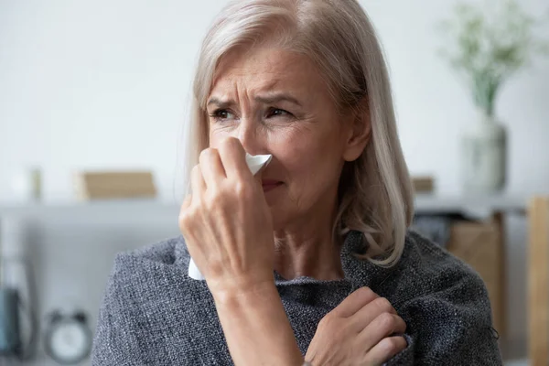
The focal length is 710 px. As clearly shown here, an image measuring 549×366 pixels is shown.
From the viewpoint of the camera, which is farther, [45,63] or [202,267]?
[45,63]

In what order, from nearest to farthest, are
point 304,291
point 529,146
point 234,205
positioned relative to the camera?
point 234,205
point 304,291
point 529,146

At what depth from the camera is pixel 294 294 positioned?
1.29 meters

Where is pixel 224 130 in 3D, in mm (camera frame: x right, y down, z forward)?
(-87, -92, 1246)

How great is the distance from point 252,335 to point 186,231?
180 millimetres

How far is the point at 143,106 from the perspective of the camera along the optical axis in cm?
327

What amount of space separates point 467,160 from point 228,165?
6.64 feet

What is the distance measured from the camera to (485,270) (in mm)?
2742

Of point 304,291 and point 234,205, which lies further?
point 304,291

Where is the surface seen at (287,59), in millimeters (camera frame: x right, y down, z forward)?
(23, -210, 1215)

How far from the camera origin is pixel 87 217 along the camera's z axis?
105 inches

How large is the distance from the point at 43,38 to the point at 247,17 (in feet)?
7.44

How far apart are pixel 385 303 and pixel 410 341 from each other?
0.07m

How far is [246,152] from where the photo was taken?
1181 mm

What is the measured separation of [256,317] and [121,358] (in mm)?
287

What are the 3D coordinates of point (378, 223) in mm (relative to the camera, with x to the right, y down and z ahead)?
(211, 83, 1446)

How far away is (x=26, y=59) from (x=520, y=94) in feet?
7.34

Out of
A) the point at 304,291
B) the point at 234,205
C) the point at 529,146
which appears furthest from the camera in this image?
the point at 529,146

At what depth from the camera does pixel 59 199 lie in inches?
115

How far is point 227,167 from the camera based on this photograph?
1.07m

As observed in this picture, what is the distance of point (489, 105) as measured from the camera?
288cm

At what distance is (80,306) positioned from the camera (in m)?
3.29

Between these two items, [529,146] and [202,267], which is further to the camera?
[529,146]
